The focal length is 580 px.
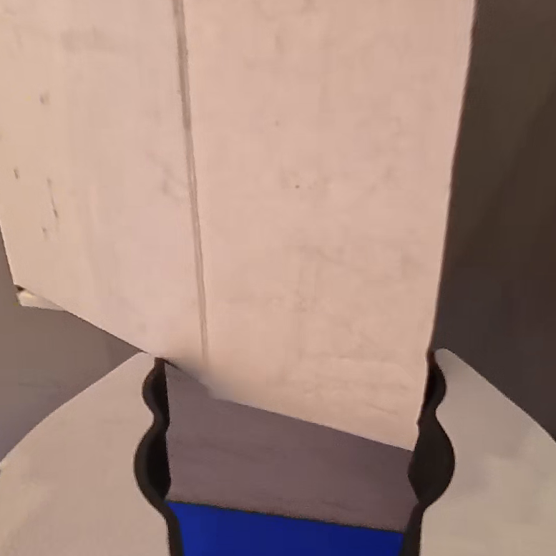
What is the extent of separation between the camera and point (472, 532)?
74 mm

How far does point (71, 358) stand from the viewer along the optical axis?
27.3cm

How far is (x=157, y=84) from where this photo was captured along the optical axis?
12.3 cm

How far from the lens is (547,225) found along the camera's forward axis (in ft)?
0.643

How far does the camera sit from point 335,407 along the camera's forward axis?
0.119m

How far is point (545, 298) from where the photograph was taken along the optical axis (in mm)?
202

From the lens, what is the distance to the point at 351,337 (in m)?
0.113

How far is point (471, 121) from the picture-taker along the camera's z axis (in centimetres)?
19.6
